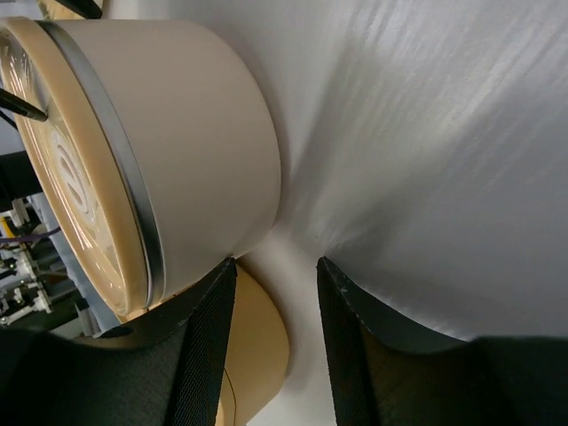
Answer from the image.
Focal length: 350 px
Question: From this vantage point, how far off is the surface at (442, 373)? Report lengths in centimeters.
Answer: 4.2 centimeters from the camera.

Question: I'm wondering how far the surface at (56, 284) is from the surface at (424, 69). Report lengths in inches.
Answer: Around 144.0 inches, point to point.

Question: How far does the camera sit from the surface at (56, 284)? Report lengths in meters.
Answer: Depth: 3.047 meters.

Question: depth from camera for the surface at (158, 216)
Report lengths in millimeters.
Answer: Roughly 108 millimeters from the viewpoint.

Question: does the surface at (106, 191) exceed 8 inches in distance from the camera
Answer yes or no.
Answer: no

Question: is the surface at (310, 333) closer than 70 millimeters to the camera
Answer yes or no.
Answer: no

